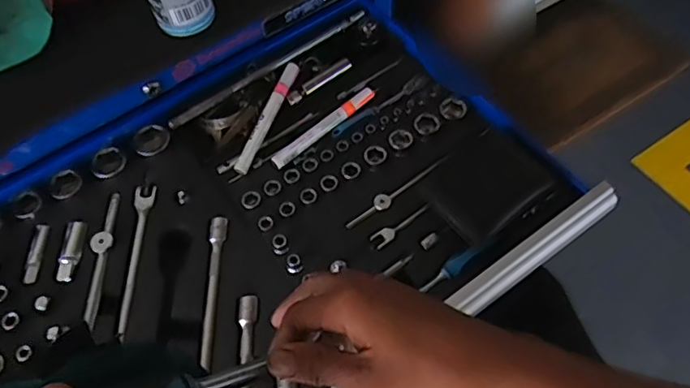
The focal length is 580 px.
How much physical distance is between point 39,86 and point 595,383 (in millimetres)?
639

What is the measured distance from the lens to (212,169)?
644 millimetres

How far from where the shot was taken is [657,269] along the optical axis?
1.801m

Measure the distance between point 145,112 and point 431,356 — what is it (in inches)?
19.52

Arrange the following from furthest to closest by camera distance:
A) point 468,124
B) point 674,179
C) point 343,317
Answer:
point 674,179 → point 468,124 → point 343,317

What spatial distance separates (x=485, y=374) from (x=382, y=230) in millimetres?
282

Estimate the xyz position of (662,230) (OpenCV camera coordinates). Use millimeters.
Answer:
(947, 108, 1720)

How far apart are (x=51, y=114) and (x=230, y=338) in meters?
0.353

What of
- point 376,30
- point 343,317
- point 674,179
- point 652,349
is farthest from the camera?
point 652,349

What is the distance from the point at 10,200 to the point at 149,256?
17.4cm

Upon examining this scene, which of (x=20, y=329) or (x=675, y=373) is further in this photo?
(x=675, y=373)

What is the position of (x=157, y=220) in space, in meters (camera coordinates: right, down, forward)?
(-0.201, 0.028, 0.621)

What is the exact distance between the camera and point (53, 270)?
58.9 centimetres

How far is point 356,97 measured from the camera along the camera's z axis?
671mm

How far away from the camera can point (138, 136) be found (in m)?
0.668

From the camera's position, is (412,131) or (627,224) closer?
(412,131)

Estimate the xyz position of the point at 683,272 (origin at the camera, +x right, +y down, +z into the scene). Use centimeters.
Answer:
(100.7, 23.3, 171.5)

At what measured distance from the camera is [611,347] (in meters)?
2.031

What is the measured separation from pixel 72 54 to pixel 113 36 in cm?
5.1

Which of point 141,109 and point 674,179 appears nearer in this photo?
point 141,109

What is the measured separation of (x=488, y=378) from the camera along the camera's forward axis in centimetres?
31.7

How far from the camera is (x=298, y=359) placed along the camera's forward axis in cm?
35.5

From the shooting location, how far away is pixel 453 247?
567 millimetres
